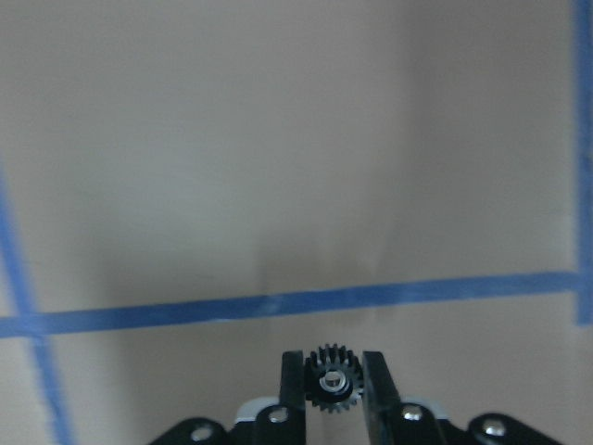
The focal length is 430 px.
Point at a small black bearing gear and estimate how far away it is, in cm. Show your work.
Position in the image: (332, 368)
Edge pixels: (305, 378), (361, 378)
Apparent span = 361 - 305 = 56 px
Real span ~ 1.8 cm
Depth = focal length * real span / apparent span = 430 * 1.8 / 56 = 13.8 cm
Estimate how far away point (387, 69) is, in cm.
17.5
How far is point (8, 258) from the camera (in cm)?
18.7
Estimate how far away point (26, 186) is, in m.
0.18
